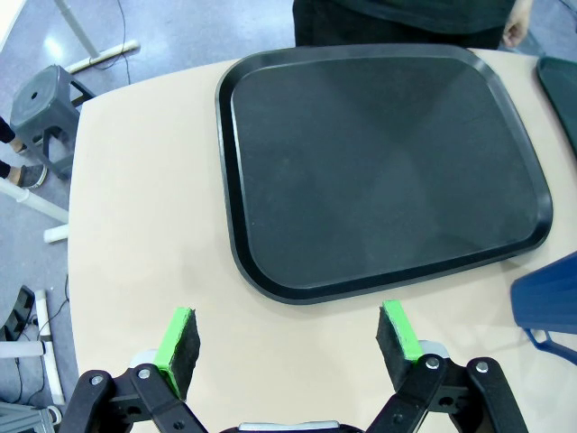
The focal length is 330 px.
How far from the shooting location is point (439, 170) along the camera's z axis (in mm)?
295

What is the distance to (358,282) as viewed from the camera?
0.266m

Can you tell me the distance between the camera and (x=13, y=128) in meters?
0.864

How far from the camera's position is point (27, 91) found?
893mm

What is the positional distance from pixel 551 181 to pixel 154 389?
1.391ft

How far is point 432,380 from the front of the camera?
85mm

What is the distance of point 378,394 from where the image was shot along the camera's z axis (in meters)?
0.245

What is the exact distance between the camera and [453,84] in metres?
0.324

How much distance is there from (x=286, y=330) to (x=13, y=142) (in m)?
1.670

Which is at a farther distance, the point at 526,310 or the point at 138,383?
the point at 526,310

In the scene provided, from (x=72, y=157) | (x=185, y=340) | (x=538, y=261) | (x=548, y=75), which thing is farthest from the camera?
(x=72, y=157)

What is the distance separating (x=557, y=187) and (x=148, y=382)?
431 mm

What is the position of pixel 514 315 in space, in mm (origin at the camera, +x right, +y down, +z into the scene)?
(222, 92, 257)

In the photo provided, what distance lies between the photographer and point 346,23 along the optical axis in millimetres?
427

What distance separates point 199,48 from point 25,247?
124.2 cm

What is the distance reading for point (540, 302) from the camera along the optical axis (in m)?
0.214

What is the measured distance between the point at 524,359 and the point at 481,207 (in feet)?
0.540

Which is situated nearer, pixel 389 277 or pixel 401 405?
pixel 401 405

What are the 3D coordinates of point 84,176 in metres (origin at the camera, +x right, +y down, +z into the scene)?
(-0.216, -0.048, 0.298)

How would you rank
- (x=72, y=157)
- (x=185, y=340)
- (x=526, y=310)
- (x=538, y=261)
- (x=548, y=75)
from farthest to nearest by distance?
1. (x=72, y=157)
2. (x=548, y=75)
3. (x=538, y=261)
4. (x=526, y=310)
5. (x=185, y=340)

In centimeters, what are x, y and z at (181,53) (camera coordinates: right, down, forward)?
(-51.4, -81.4, 138.4)

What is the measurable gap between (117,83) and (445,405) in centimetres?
171.2

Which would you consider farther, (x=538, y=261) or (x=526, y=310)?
(x=538, y=261)
